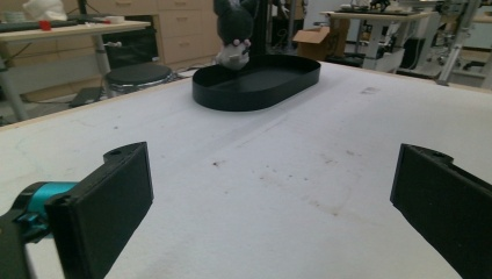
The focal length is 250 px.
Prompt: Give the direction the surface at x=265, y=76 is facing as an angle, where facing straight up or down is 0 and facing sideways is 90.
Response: Around 1 degree.

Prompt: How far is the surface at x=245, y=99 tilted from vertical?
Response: Around 2 degrees.

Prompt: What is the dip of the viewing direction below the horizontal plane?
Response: Around 30 degrees.

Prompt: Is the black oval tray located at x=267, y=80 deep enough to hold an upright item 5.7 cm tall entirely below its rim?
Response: No.

